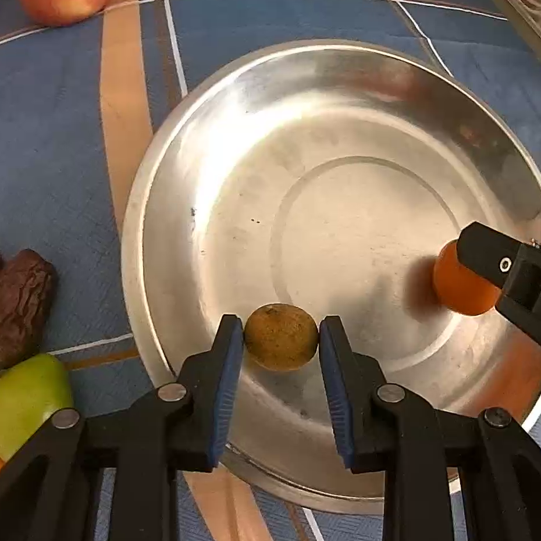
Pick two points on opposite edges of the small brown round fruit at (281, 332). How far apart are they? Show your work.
True span ≈ 2.4 cm
Edge pixels: (281, 303), (281, 372)
Span in the image = 372 − 303 = 69 px
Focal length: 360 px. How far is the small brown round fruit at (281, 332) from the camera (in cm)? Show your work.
Distance = focal length × true span ÷ span in the image = 360 × 2.4 ÷ 69 = 12.5 cm
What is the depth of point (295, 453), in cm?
12.3
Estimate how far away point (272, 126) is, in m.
0.18
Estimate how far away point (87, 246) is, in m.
0.15
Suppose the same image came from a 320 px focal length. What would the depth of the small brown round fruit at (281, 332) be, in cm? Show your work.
Distance = focal length × true span ÷ span in the image = 320 × 2.4 ÷ 69 = 11.1 cm
